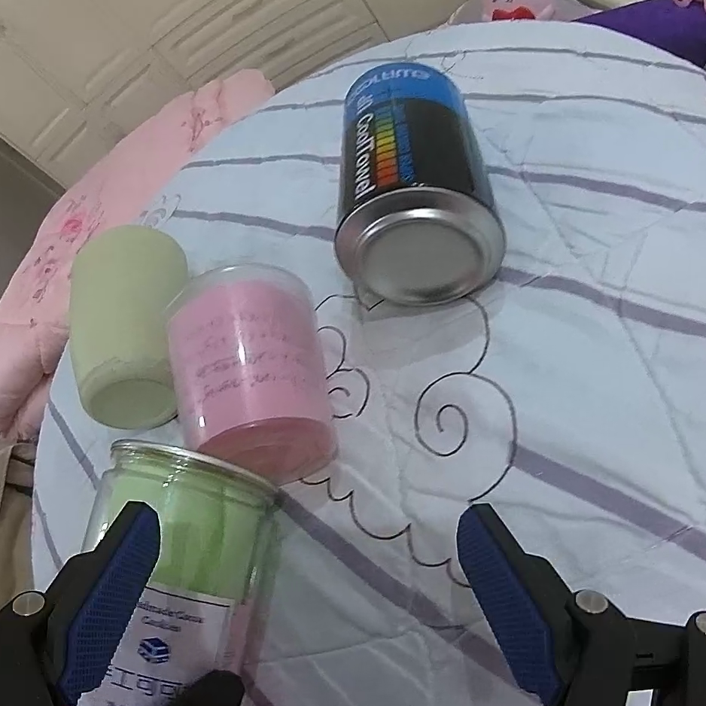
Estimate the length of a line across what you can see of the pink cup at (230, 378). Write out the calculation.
Physical span ≈ 5.6 cm
Opposite edges: (175, 388), (324, 364)
Span in the image = sqrt((324 - 175)^2 + (388 - 364)^2) = 151 px
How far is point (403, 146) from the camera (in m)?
0.147
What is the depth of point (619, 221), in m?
0.147
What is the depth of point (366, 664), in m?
0.133
